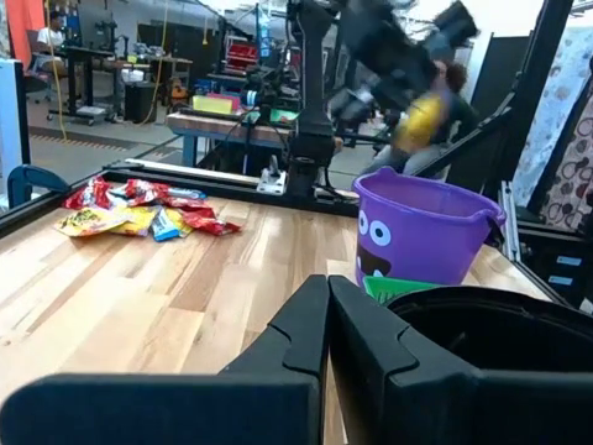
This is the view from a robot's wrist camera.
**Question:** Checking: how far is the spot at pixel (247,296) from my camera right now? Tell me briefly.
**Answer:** Estimated at 452 mm.

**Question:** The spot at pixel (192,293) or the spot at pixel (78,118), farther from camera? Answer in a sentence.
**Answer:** It's the spot at pixel (78,118).

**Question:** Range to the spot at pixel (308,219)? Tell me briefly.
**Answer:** 718 mm or so.

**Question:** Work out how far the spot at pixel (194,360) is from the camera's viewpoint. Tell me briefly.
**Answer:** 343 mm, roughly.

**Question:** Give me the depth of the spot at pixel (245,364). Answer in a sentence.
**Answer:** That's 60 mm.

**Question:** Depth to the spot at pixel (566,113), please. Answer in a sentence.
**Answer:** It's about 3117 mm away.

